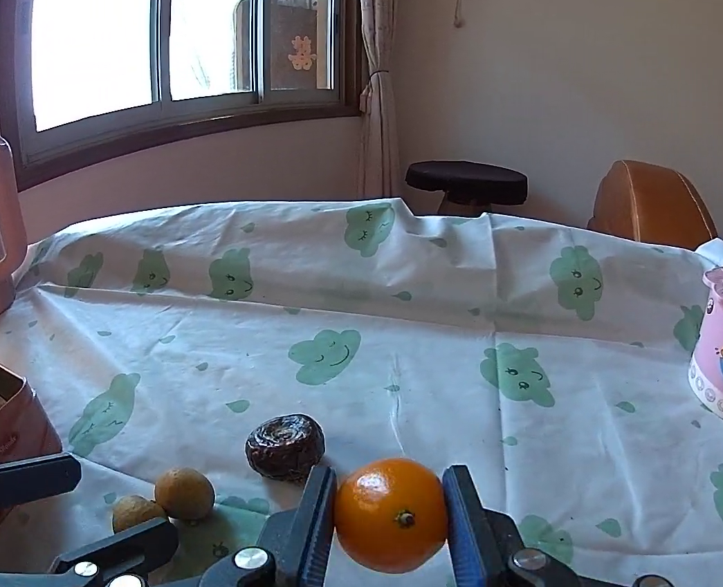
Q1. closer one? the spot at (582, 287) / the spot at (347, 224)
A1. spot at (582, 287)

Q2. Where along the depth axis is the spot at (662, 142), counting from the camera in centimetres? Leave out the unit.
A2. 172

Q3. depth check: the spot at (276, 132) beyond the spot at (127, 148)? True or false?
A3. true

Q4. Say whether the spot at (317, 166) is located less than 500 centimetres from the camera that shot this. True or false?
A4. true

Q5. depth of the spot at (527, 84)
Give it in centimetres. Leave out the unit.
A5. 199

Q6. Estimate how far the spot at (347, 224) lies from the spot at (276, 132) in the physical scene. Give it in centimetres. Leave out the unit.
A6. 157

